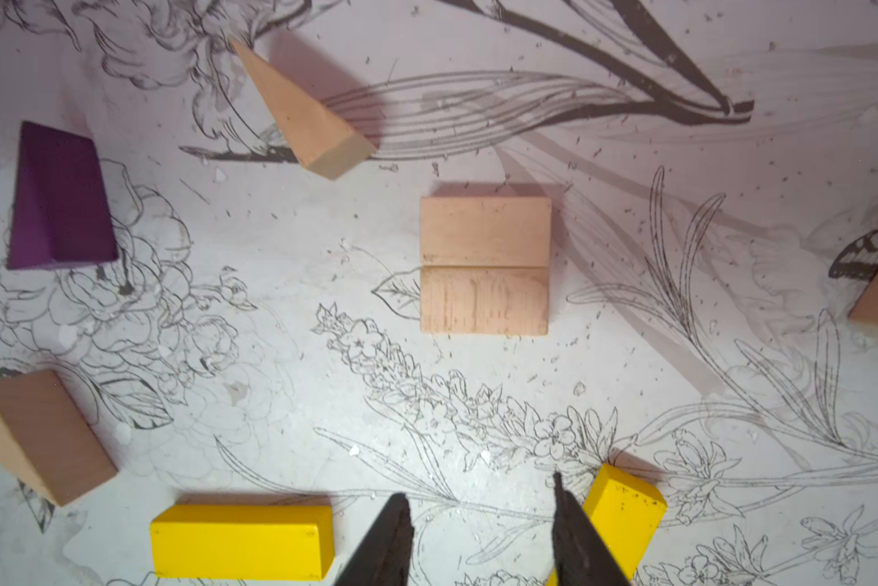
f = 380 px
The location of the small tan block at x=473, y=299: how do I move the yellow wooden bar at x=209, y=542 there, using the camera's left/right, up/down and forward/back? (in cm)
Right 14 cm, then up 12 cm, then back 2 cm.
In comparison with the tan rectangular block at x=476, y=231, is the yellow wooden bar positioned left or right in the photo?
Left.
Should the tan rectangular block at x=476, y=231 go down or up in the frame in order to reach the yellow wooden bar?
Down.
